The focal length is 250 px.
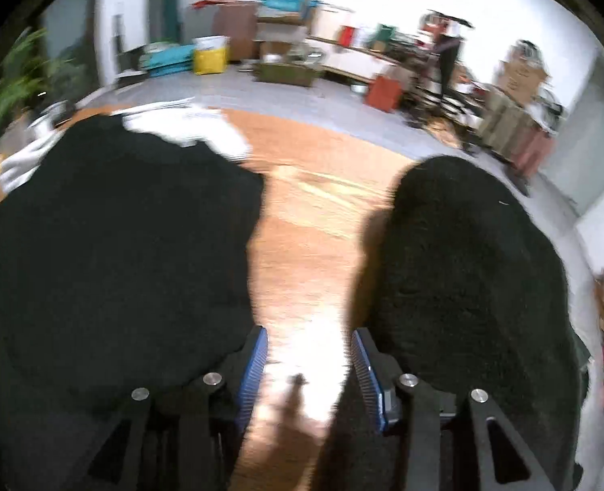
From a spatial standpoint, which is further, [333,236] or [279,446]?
[333,236]

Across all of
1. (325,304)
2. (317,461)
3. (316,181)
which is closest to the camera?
(317,461)

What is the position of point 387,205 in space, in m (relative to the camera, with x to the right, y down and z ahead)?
(0.102, -0.049, 0.284)

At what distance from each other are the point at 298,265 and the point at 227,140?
186 mm

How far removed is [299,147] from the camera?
0.325m

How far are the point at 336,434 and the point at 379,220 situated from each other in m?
0.216

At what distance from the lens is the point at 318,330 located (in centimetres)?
18.6

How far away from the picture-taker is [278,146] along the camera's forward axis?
1.047ft

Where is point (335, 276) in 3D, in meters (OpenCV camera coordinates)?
(0.030, 0.027, 0.217)

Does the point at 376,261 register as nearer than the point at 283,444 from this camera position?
No

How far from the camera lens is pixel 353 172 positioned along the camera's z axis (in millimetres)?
311

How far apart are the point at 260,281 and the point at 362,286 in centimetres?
9.0

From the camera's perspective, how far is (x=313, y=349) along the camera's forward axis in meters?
0.177

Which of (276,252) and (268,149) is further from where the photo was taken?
(268,149)

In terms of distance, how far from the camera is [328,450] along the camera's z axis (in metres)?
0.130

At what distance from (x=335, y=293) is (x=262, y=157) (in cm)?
19.6

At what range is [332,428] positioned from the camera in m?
0.141

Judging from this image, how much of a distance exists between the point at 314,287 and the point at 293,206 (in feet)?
0.305

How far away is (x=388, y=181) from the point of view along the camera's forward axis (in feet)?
1.033

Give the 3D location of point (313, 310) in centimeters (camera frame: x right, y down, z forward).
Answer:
(0.9, 5.2, 19.5)

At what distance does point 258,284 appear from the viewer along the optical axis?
201mm

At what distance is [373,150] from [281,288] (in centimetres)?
27.3

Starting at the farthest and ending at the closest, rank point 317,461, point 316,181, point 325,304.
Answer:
point 316,181
point 325,304
point 317,461
